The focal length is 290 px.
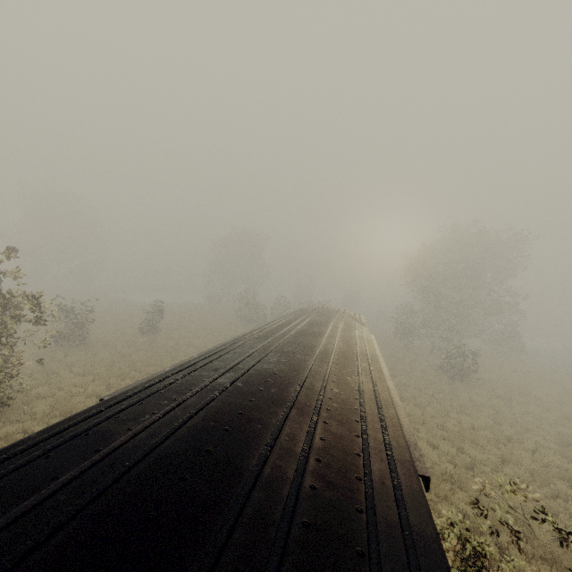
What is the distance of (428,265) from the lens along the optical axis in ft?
96.6

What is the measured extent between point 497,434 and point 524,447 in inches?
42.8

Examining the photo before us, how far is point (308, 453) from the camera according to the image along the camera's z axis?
2.44 meters

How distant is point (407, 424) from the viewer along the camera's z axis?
11.9 ft

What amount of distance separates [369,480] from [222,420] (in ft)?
4.54

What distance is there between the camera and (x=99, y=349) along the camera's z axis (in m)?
20.3

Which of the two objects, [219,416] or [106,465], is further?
[219,416]

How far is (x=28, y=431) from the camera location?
11.1m

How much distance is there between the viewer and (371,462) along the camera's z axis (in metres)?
2.59

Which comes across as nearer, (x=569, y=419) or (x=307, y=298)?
(x=569, y=419)

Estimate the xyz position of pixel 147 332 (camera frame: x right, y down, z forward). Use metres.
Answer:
(-12.77, 4.31, 26.28)

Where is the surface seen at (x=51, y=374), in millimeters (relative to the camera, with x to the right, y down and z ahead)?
(-13727, 5151, 16734)

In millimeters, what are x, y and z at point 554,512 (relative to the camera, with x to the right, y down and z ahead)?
(9171, 7736, 9766)

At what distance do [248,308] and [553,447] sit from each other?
28.9m

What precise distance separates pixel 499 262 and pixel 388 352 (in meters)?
16.3

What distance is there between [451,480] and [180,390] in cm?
1211

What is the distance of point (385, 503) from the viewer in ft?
7.02

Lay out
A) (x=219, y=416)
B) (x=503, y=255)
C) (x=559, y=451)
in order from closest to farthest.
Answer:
(x=219, y=416) → (x=559, y=451) → (x=503, y=255)

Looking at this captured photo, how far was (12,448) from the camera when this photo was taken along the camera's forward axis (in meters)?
2.40

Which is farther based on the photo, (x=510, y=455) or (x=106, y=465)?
(x=510, y=455)

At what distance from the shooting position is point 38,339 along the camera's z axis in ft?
74.8

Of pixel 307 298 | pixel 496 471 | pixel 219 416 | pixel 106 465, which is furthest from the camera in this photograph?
pixel 307 298
